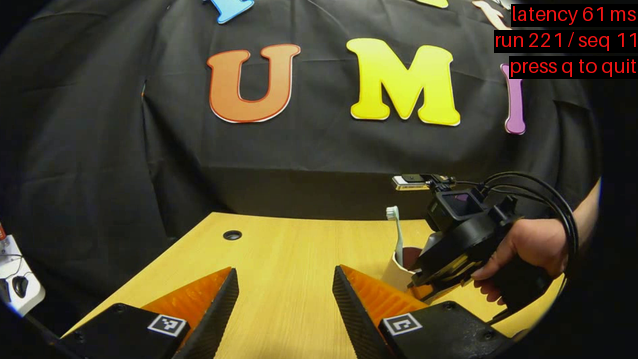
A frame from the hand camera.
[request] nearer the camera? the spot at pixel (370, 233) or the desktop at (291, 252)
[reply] the desktop at (291, 252)
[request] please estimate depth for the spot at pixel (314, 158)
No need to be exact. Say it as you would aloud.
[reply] sixty centimetres
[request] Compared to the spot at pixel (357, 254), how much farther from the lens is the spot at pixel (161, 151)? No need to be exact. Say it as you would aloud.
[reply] nine centimetres
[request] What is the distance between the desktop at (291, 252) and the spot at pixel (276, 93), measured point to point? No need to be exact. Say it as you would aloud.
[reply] forty-nine centimetres
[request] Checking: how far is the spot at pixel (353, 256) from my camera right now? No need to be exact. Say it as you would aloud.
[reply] forty-seven centimetres
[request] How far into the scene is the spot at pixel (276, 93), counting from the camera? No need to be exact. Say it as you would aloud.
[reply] fifty-six centimetres
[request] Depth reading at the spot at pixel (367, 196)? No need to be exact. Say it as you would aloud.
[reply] sixty-three centimetres
